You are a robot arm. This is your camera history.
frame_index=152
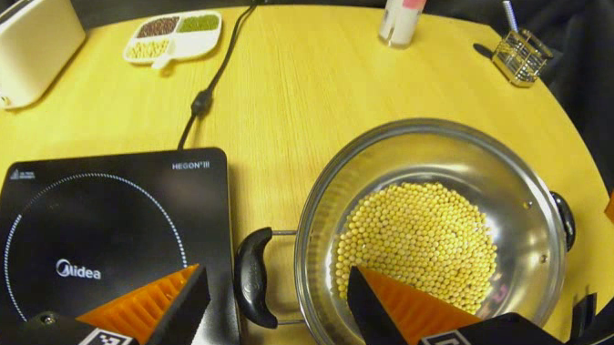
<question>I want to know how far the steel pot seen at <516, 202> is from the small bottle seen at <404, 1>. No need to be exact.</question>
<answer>They're about 36cm apart.</answer>
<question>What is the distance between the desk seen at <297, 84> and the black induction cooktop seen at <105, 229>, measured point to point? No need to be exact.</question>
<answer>30cm or so.</answer>
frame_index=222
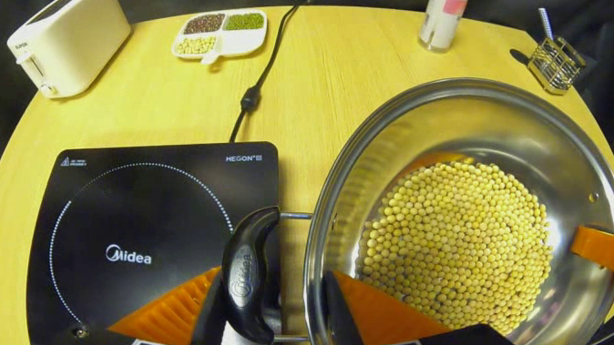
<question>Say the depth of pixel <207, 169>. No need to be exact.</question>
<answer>Looks like 26cm.</answer>
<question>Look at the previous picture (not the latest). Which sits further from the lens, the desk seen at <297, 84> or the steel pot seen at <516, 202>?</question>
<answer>The desk lies farther out.</answer>
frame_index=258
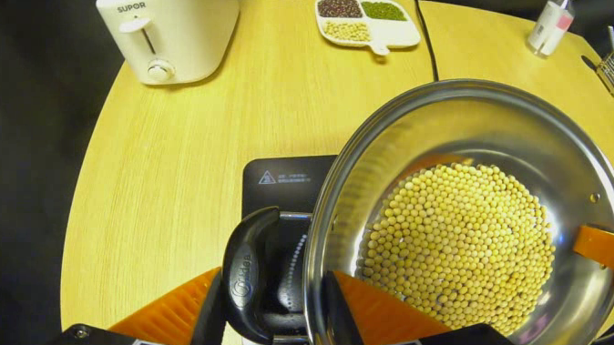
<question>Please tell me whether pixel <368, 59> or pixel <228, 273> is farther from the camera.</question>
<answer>Pixel <368, 59> is farther.</answer>
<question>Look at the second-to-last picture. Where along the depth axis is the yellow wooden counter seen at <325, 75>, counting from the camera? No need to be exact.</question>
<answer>Roughly 40cm.</answer>
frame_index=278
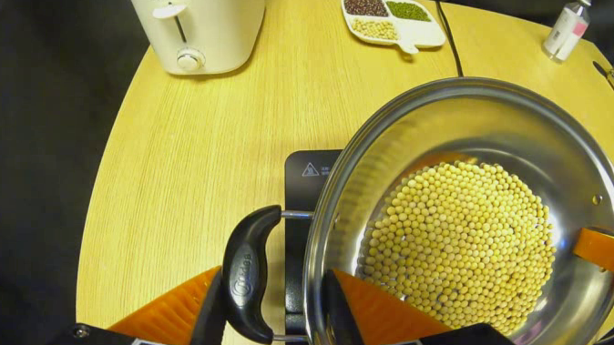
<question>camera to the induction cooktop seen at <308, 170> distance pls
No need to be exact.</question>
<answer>Close to 23cm.</answer>
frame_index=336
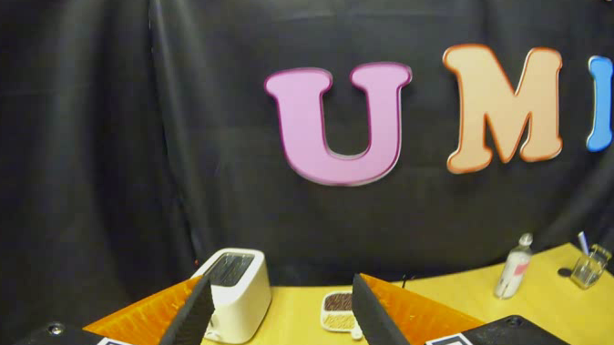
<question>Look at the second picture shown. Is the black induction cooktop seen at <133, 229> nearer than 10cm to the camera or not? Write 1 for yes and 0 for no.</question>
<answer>0</answer>
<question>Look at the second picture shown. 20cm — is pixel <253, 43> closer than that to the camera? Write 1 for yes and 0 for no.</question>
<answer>0</answer>
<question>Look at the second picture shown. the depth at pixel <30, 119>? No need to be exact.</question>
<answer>Looks like 33cm.</answer>
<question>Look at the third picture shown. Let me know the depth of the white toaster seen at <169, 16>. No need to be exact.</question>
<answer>Roughly 23cm.</answer>
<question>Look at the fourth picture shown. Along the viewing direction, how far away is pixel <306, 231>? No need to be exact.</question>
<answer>It's roughly 21cm from the lens.</answer>
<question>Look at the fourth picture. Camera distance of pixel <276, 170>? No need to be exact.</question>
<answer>Close to 28cm.</answer>
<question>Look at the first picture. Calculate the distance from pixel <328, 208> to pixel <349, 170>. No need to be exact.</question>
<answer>My estimate is 4cm.</answer>
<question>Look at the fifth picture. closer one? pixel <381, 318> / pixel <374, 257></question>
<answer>Closer: pixel <381, 318></answer>
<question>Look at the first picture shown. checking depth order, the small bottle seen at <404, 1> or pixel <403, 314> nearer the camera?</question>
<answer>Should be pixel <403, 314>.</answer>
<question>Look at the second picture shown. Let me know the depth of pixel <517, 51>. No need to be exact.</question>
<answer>I'd say 47cm.</answer>
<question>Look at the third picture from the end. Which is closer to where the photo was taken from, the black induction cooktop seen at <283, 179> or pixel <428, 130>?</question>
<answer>Pixel <428, 130> is nearer the lens.</answer>
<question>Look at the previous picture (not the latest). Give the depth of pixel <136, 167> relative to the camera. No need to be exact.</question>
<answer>28cm, roughly.</answer>
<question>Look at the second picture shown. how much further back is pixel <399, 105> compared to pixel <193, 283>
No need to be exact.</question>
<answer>5cm farther.</answer>
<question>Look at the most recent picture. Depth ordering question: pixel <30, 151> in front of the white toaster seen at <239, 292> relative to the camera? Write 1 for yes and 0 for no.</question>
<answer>1</answer>
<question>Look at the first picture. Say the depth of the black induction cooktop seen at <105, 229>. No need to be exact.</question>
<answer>Roughly 20cm.</answer>
